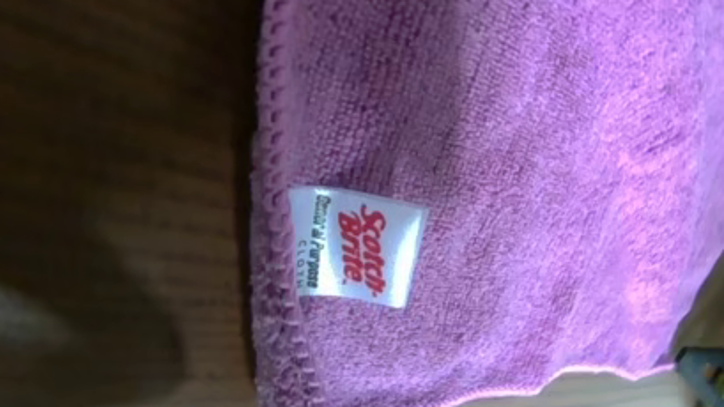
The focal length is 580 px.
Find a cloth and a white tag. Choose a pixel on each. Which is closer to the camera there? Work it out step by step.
Cloth: at (540, 80), depth ≈ 13.3 cm
White tag: at (360, 227), depth ≈ 10.2 cm
Depths: 10.2 < 13.3
Closer to the camera: white tag
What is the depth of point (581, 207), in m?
0.172
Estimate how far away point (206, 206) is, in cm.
9.1
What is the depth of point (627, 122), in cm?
16.2
